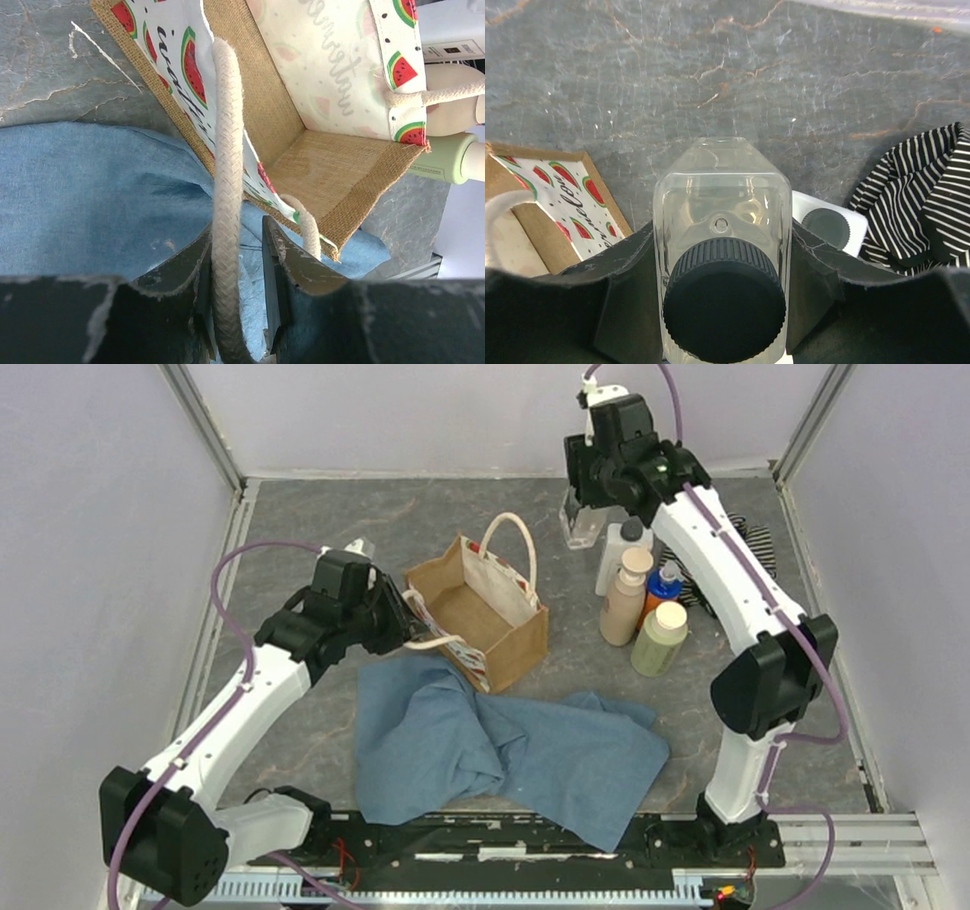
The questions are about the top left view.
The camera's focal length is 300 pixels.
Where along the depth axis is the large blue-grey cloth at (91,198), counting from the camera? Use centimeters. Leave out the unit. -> 24.6
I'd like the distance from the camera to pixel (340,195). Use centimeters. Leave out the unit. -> 25.3
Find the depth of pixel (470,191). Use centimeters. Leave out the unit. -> 67.2
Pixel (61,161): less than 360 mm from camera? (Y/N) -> Y.
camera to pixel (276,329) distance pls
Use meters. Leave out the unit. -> 0.083
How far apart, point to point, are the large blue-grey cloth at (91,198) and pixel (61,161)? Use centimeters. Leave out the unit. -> 3.7
